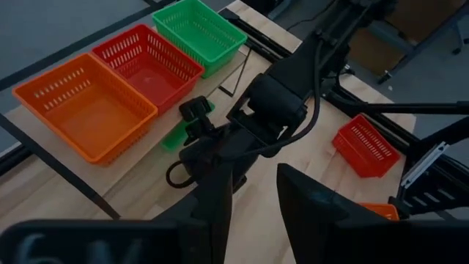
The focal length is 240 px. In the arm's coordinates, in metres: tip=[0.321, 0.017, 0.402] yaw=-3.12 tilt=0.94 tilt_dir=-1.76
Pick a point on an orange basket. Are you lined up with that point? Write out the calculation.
Orange basket: at (91, 108)
Going straight down, the gripper lands at: (183, 257)
Gap right in the image ≈ -0.181 m
Gap up in the image ≈ 0.194 m
Image right, in the arm's axes = (cos(yaw), sin(yaw)) = (cos(-3.12), sin(-3.12)) = (-1.000, -0.022)
Image up, in the arm's axes = (-sin(yaw), cos(yaw)) = (0.022, -1.000)
Move = gap right × image right + gap up × image up = -0.181 × (-1.000, -0.022) + 0.194 × (0.022, -1.000) = (0.185, -0.190) m
New position = tip + move = (0.321, 0.017) + (0.185, -0.190) = (0.506, -0.173) m
Distance to move = √(0.185² + (-0.190)²) = 0.265 m
Lined up (within 0.02 m)? 0.265 ≥ 0.02, so no
